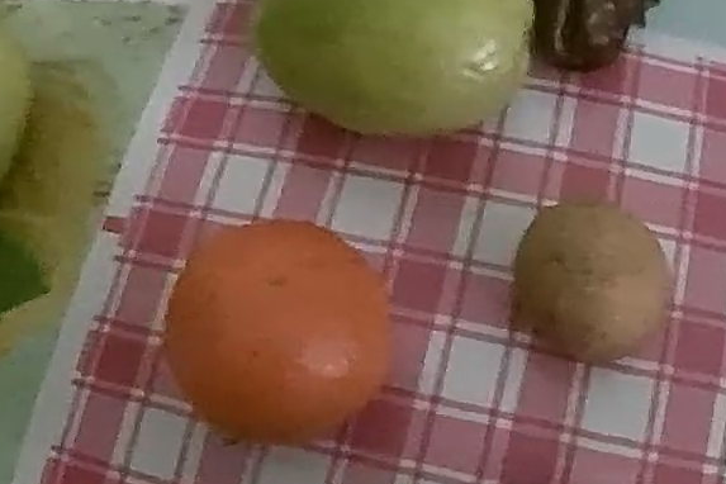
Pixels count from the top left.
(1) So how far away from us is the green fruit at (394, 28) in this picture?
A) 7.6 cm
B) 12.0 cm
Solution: B
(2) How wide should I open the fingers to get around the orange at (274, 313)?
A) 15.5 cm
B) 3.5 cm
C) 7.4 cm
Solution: B
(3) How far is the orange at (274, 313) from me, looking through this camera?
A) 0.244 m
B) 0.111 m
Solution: B
